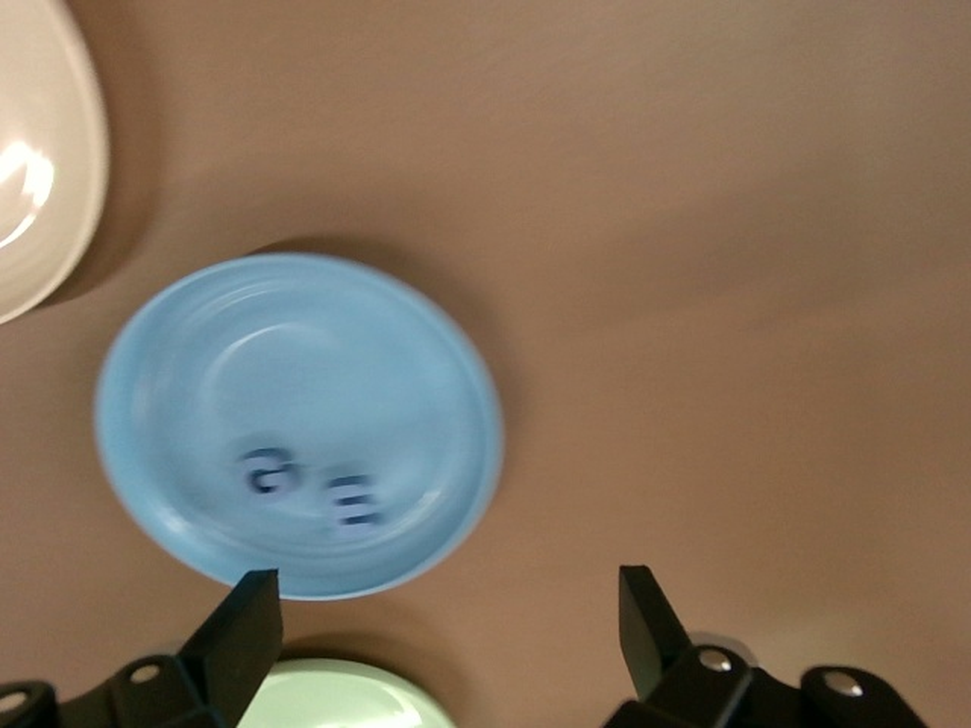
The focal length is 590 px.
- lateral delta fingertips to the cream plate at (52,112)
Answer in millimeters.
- 176 millimeters left.
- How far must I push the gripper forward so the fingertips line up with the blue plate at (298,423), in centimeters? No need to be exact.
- About 15 centimeters.
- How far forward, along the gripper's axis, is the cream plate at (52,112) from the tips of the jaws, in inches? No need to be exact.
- About 4 inches.
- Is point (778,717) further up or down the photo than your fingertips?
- Down.
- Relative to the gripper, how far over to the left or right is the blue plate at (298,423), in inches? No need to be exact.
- 4 inches left.
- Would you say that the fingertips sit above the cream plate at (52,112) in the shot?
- No.
